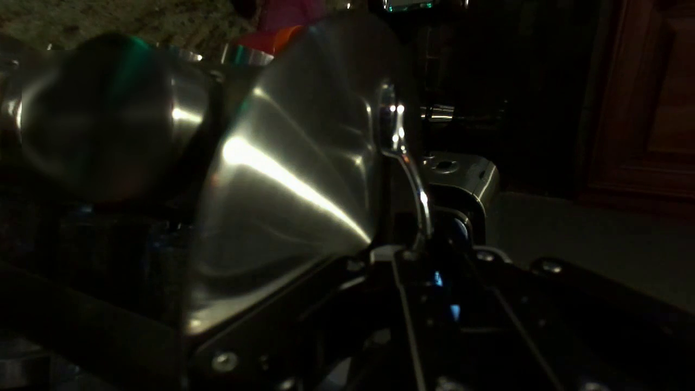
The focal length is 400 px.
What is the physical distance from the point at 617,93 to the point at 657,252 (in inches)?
13.25

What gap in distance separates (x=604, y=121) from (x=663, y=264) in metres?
0.32

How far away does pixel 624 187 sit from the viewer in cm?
90.2

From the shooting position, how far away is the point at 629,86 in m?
0.84

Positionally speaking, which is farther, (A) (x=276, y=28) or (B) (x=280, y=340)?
(A) (x=276, y=28)

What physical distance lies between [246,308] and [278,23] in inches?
22.49

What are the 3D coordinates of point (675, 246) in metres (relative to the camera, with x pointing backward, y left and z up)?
(-0.784, -0.638, -0.098)

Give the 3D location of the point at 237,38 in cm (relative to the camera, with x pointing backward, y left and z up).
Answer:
(-54.0, 15.3, 21.5)

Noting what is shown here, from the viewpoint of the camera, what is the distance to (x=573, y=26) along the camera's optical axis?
1147 mm

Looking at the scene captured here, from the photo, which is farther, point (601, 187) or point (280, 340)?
point (601, 187)

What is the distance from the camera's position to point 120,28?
1.302 feet

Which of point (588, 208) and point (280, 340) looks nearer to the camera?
point (280, 340)

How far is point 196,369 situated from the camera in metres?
0.08

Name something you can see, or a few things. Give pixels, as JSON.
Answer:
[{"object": "chrome handle", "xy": [421, 191]}]

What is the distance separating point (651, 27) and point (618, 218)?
398mm

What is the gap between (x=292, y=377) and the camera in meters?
0.09

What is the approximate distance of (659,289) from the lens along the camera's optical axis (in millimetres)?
672

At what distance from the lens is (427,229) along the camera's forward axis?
0.15 meters
